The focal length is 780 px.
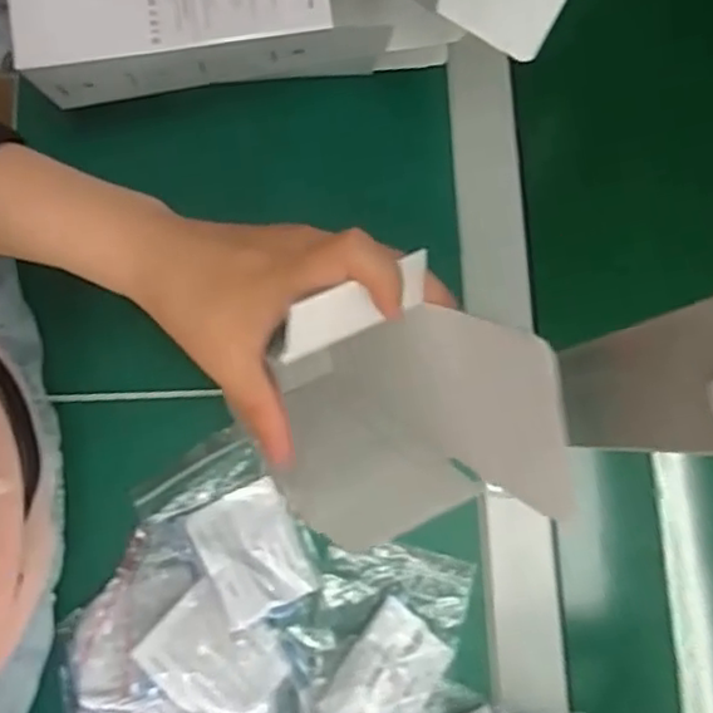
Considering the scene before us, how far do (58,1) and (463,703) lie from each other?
0.447m

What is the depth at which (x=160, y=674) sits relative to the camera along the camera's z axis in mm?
442

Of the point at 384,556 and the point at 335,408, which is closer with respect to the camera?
the point at 335,408

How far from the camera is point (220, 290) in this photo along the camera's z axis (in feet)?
1.012

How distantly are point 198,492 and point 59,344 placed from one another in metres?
0.126

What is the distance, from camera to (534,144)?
1.008 metres

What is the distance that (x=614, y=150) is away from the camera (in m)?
0.981

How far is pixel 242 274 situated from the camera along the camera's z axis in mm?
304

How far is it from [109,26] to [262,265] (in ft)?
0.565

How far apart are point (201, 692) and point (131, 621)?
57mm

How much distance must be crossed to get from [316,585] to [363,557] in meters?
0.031

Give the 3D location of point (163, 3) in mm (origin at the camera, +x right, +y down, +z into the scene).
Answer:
(-99, -181, 374)

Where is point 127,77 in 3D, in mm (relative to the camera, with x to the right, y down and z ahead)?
(-125, -152, 403)

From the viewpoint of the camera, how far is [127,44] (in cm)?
37.2

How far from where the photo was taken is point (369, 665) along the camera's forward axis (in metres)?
0.456

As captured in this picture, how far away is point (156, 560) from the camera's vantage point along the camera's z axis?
478 mm

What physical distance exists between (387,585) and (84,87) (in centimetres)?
33.4

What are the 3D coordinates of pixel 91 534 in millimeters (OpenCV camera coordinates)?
(-166, 107, 496)

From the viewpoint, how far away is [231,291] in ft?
1.006
